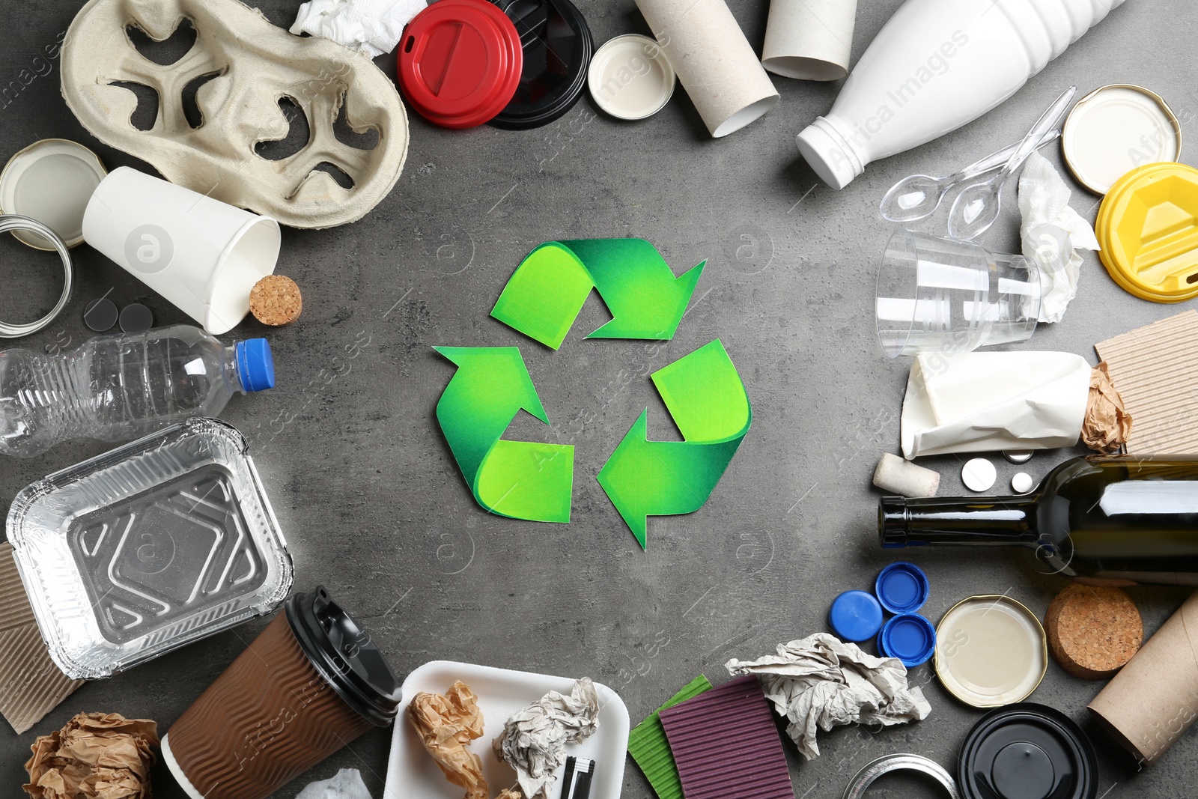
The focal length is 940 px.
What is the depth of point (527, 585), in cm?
58.8
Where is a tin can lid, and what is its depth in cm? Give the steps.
Pixel: (990, 651)
Edges: (940, 622), (1041, 679)
Apparent size = sqrt((1041 - 940)^2 + (679 - 622)^2) = 116 px
True size ≈ 7.2 cm
Distance = focal length * true size / apparent size = 940 * 7.2 / 116 = 58.3 cm
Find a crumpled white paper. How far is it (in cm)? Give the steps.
Pixel: (832, 688)
Edges: (724, 666), (930, 705)
Apparent size = sqrt((930 - 724)^2 + (705 - 666)^2) = 210 px
True size ≈ 12.5 cm
Distance = focal length * true size / apparent size = 940 * 12.5 / 210 = 56.0 cm
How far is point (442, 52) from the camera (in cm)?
61.1
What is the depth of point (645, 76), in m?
0.62
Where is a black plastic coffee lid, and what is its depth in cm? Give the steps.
Pixel: (344, 655)
Edges: (296, 594), (394, 719)
Apparent size = sqrt((394 - 296)^2 + (719 - 594)^2) = 159 px
True size ≈ 8.6 cm
Distance = focal length * true size / apparent size = 940 * 8.6 / 159 = 50.8 cm
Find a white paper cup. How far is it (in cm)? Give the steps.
Pixel: (183, 243)
Edges: (93, 195), (255, 281)
Apparent size = sqrt((255 - 93)^2 + (281 - 195)^2) = 183 px
True size ≈ 11.1 cm
Distance = focal length * true size / apparent size = 940 * 11.1 / 183 = 57.0 cm
